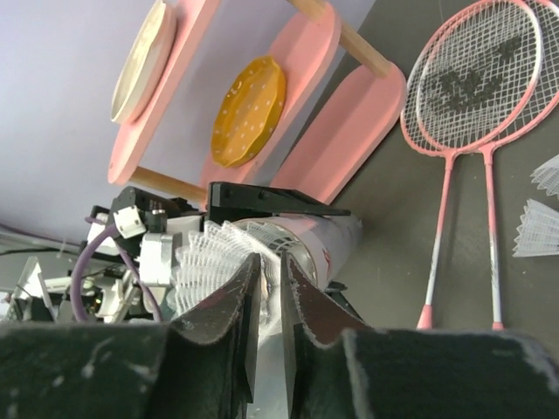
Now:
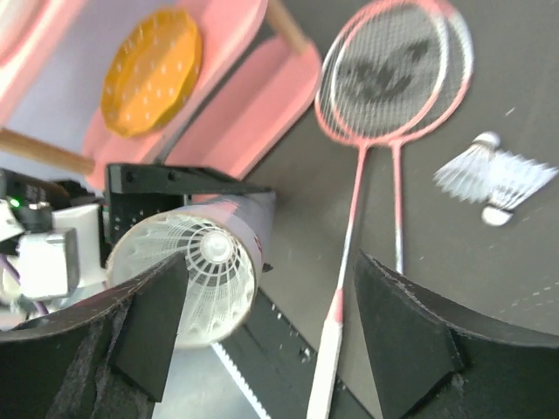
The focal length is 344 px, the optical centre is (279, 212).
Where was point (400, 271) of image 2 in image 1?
[496, 286]
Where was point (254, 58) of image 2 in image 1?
[342, 87]
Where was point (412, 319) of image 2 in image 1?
on the gripper
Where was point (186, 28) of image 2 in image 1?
[273, 70]
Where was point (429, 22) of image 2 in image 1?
[520, 17]
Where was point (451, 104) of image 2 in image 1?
[550, 99]
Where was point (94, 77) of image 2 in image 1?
[210, 123]
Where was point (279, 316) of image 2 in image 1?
hidden
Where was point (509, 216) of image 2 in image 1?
out of view
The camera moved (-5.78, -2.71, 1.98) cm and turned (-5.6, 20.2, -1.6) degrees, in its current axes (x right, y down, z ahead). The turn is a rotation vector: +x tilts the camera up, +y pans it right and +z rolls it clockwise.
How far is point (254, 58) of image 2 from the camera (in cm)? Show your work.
In image 1: (342, 87)
Lens distortion: small
With the camera's turn undone = (342, 87) rotated by (5.6, -20.2, 1.6) degrees = (224, 48)
Parallax in x = 224 - 254 = -30 px
Pixels from centre = 224 - 279 = -55 px
Depth = (focal length × move right - pixels from centre × move ahead) / parallax = (344 × (-5.78) - (-55) × 1.98) / (-30) = (-1988.32 - (-108.9)) / (-30) = -1879.42 / (-30) = 62.6 cm
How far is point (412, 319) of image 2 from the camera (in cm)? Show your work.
In image 1: it moves with the camera, so can't triangulate
Depth by eye ≈ 8.7 cm
